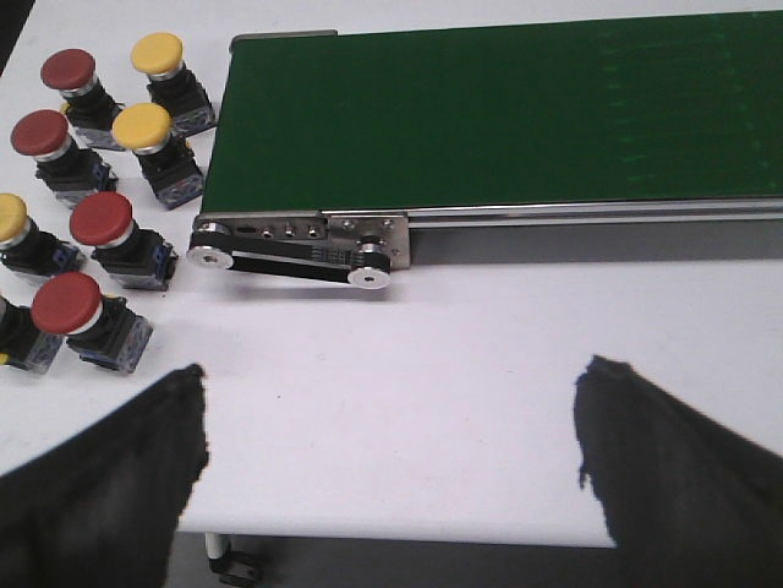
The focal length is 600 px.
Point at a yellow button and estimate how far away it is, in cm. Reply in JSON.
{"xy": [155, 54], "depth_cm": 42.9}
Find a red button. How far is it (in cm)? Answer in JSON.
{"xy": [66, 300], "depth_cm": 33.9}
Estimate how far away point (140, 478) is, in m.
0.09
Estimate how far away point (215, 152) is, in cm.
39.1
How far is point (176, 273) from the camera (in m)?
0.43
